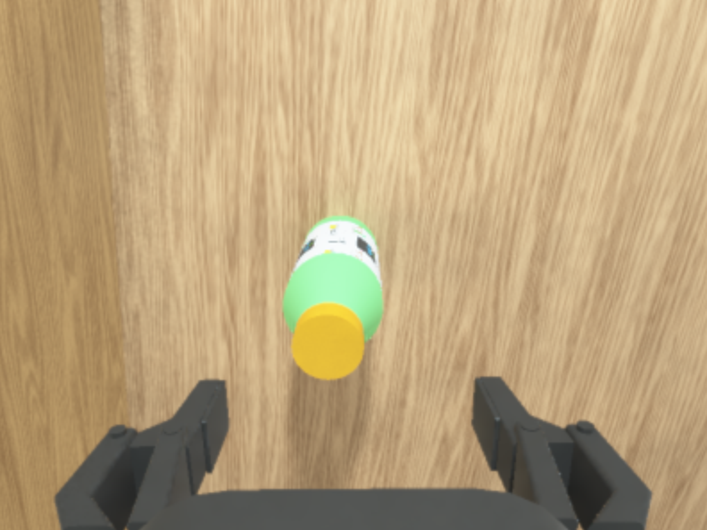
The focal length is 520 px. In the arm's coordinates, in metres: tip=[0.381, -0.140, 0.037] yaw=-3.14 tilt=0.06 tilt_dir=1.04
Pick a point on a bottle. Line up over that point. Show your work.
Bottle: at (334, 297)
Spot straight below the gripper: (352, 349)
Offset right in the picture ≈ -0.008 m
Offset up in the picture ≈ 0.015 m
Picture right, in the arm's axes = (cos(yaw), sin(yaw)) = (cos(-3.14), sin(-3.14)) = (-1.000, -0.002)
Picture up, in the arm's axes = (-sin(yaw), cos(yaw)) = (0.002, -1.000)
Move = offset right × picture right + offset up × picture up = -0.008 × (-1.000, -0.002) + 0.015 × (0.002, -1.000) = (0.008, -0.015) m
New position = tip + move = (0.381, -0.140) + (0.008, -0.015) = (0.389, -0.155) m
Distance to move = √(0.008² + (-0.015)²) = 0.017 m
Lined up before the move (within 0.02 m)? 0.017 < 0.02, so yes
